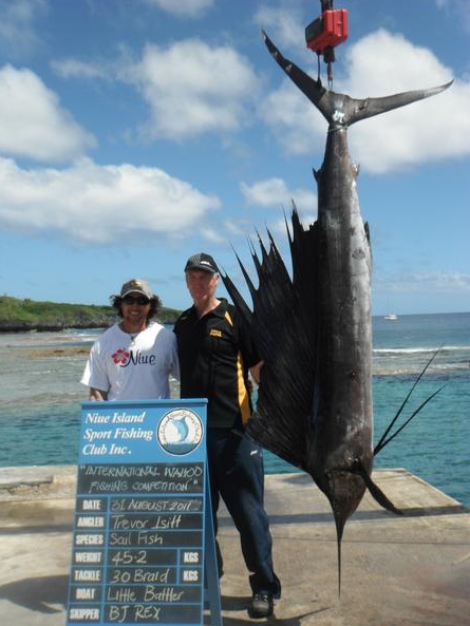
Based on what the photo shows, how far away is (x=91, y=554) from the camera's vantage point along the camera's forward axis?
2508 millimetres

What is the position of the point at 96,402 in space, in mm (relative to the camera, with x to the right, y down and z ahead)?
(-576, 374, 2604)

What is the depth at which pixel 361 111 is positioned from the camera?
241 cm

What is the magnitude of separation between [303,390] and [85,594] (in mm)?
1187

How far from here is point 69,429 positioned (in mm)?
13199

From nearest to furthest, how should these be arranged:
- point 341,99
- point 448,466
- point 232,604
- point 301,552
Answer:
1. point 341,99
2. point 232,604
3. point 301,552
4. point 448,466

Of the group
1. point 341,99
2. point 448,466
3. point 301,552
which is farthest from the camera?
point 448,466

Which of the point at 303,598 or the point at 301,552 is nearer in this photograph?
the point at 303,598

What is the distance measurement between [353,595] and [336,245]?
1717mm

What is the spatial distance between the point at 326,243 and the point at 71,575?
5.41ft

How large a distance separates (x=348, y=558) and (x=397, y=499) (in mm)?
1097

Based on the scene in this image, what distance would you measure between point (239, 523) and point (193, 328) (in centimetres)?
90

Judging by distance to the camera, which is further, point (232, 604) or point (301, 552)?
point (301, 552)

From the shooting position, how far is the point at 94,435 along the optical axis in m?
2.62

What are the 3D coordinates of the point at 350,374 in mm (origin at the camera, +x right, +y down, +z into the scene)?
(450, 240, 2446)

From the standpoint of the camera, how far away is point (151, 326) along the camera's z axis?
303 centimetres

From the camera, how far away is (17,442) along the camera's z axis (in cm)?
1192

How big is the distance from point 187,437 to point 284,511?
204cm

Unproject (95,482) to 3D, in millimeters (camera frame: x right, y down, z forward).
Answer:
(-580, 707, 2603)

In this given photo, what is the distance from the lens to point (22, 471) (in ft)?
18.8

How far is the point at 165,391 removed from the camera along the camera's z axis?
2.96m

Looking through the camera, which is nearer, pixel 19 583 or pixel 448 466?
pixel 19 583

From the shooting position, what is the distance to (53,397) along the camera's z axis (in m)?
17.8
